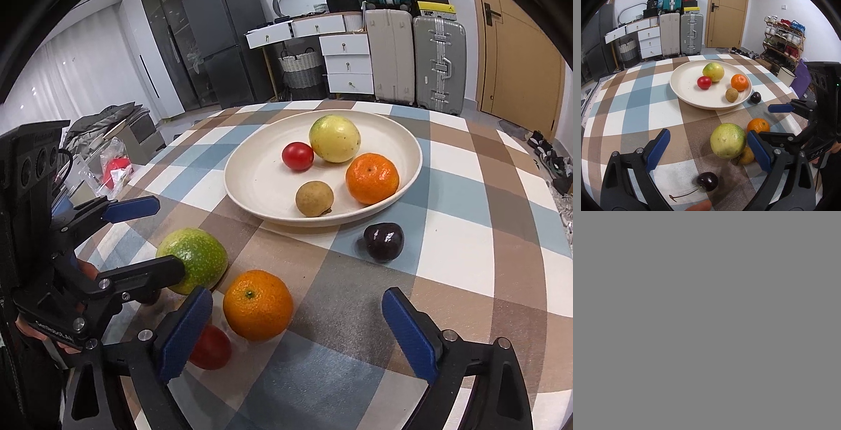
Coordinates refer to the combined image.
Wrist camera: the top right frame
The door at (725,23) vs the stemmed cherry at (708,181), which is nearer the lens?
The stemmed cherry.
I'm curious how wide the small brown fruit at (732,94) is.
2.7 cm.
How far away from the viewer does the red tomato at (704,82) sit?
21.6 cm.
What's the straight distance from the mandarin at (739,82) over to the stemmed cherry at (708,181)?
20.3 cm.
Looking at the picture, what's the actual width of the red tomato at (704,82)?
3.3 cm.
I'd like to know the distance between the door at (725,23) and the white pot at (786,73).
177.4 cm.
